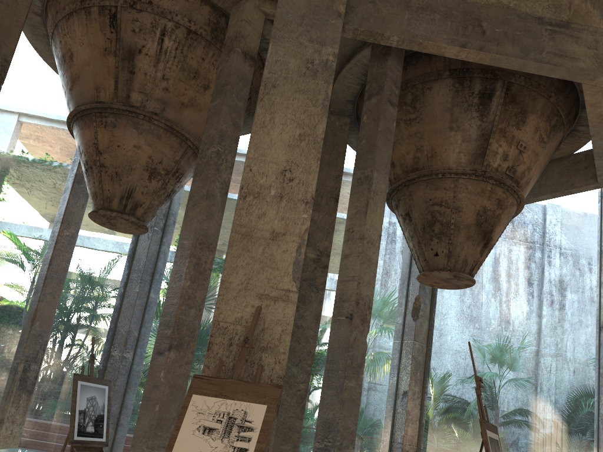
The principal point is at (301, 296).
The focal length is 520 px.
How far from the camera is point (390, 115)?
632cm

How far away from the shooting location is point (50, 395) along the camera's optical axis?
1365 inches

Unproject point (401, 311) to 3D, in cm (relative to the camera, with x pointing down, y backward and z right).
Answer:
(119, -4075, 791)

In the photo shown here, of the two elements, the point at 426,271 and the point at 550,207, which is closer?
the point at 426,271

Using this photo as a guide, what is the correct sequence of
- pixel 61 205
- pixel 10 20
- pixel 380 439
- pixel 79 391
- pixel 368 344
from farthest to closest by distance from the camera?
pixel 368 344 → pixel 380 439 → pixel 61 205 → pixel 79 391 → pixel 10 20

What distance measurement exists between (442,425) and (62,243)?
41.9m

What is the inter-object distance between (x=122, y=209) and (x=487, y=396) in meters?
42.0

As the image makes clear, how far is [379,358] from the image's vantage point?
42.7 meters

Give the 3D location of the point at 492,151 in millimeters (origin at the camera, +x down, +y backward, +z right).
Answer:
(-1902, -6813, 2516)

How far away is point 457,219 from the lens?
7008 millimetres

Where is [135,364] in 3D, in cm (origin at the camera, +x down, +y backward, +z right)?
(448, -3407, -1095)

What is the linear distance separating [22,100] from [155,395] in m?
20.8

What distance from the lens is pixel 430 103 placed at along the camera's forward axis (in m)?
6.90

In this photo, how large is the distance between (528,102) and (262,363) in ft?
17.2

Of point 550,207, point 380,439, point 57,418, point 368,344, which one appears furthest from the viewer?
point 550,207

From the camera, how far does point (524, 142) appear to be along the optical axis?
6.90 m

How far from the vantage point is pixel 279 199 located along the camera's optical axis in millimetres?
4305

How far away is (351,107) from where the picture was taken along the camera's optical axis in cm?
829

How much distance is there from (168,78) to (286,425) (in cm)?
504

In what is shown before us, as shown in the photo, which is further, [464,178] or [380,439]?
[380,439]

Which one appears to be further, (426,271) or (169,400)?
(426,271)

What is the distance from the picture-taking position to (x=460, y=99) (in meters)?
6.73

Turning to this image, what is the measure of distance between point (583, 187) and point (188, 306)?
21.7 feet
